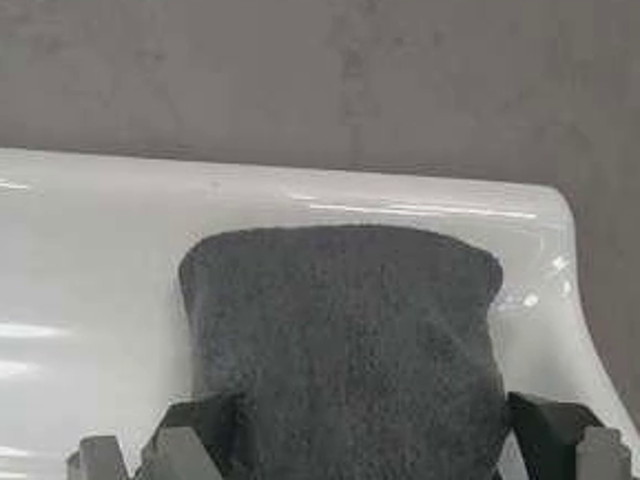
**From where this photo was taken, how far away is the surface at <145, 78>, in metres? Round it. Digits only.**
0.29

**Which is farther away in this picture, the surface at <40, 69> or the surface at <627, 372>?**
surface at <627, 372>

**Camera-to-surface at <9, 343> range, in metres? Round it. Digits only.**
0.29

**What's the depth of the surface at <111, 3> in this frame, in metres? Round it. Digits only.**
0.28

